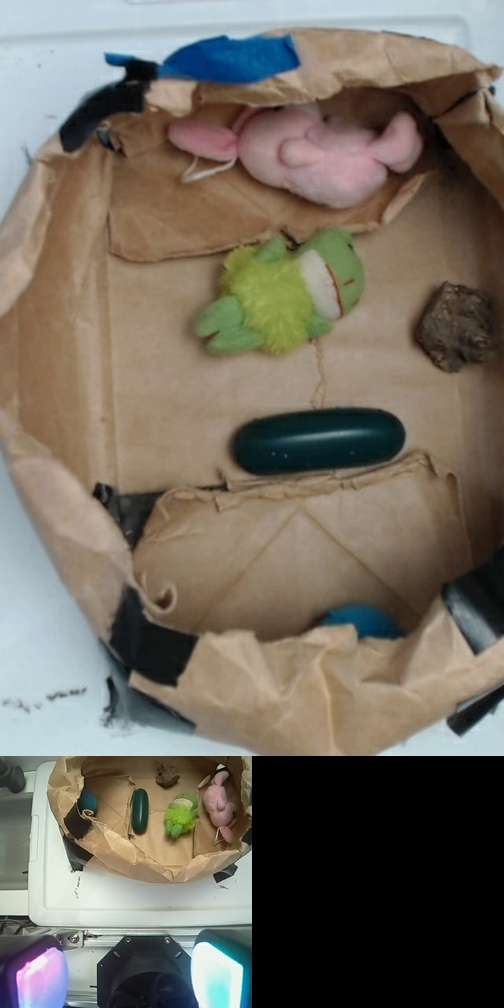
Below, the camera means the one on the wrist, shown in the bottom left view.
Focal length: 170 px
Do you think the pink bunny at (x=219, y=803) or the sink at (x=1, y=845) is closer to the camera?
pink bunny
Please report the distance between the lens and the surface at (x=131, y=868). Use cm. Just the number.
17.1
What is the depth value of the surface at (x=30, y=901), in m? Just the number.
0.282
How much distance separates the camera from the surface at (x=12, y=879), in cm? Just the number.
35.5
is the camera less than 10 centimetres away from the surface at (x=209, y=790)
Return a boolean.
False
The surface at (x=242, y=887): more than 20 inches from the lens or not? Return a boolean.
False
